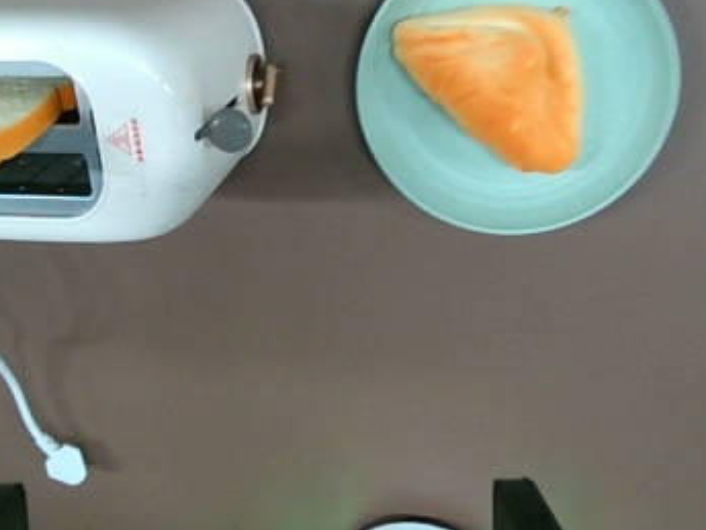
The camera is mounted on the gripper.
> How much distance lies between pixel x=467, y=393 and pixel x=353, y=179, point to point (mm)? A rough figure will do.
201 millimeters
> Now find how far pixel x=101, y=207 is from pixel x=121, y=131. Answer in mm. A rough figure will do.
48 millimeters
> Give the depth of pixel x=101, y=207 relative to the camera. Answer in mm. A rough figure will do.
426 millimeters
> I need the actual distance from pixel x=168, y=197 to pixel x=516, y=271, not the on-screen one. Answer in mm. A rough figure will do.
277 millimeters
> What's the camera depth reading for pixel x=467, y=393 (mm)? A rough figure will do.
642 millimeters
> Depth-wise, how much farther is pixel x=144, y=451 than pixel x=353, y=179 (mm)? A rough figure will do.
157 millimeters
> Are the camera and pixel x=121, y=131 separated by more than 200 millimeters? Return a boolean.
True
